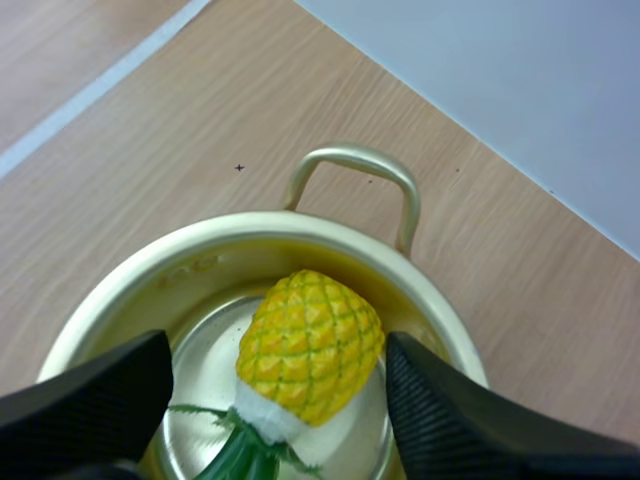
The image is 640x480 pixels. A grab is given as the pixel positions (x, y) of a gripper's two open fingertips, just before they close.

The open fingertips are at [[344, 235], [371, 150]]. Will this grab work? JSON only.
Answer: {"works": true}

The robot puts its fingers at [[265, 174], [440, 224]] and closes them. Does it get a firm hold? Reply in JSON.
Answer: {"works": true}

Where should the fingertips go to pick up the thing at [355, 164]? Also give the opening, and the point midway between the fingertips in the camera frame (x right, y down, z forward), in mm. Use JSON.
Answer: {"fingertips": [[261, 174], [444, 224]], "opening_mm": 82, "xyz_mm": [13, -19, 168]}

